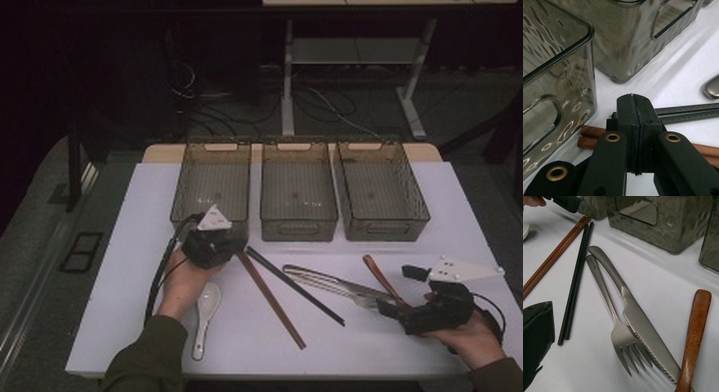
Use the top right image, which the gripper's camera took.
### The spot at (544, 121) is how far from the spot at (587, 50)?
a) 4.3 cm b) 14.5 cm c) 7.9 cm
c) 7.9 cm

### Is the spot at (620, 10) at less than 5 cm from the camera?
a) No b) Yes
a) No

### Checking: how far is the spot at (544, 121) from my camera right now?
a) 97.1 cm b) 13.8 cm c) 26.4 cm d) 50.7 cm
b) 13.8 cm

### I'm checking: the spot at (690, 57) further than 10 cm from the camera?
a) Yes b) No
a) Yes

